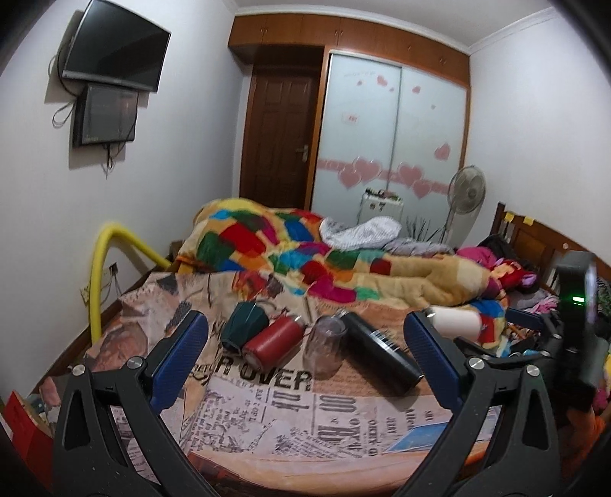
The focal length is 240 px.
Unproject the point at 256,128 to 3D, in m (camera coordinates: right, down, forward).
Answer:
(-0.615, -1.472, 2.619)

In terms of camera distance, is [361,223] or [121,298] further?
[361,223]

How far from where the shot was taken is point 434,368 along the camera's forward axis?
2.93 inches

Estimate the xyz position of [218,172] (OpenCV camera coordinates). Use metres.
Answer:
(-0.982, -0.834, 2.430)

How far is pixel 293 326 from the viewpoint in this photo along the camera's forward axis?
1.322ft

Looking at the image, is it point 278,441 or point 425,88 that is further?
point 425,88

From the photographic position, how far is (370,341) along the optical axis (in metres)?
0.370

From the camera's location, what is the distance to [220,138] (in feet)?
7.437

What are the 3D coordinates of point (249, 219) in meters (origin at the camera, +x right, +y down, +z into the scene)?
(-0.229, -0.111, 0.942)

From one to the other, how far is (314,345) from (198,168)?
206.3cm

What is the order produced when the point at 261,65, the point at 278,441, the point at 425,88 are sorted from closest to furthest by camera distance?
the point at 278,441, the point at 425,88, the point at 261,65

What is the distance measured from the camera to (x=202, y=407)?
10.71 inches

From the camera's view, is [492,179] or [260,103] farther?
[260,103]

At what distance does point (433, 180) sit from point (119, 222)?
2.640 metres

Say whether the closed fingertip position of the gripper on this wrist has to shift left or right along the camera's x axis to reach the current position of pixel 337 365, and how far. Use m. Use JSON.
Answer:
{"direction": "right", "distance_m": 0.056}

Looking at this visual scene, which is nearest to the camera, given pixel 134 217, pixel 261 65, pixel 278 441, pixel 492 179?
pixel 278 441

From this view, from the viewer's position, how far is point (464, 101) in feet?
5.549

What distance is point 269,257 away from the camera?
33.93 inches

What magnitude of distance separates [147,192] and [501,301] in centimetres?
204.0

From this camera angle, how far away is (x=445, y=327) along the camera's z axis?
39.0 centimetres

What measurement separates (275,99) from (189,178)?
1.515 metres

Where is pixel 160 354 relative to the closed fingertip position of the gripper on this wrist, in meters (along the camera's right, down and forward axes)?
(-0.056, 0.007, -0.060)

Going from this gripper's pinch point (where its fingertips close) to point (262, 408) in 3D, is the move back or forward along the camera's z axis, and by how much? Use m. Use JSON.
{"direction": "forward", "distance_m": 0.162}

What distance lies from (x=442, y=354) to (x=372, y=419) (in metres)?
0.313

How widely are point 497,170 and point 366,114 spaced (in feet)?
4.310

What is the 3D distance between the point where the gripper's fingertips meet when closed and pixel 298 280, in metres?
0.702

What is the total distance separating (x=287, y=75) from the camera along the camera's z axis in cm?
233.5
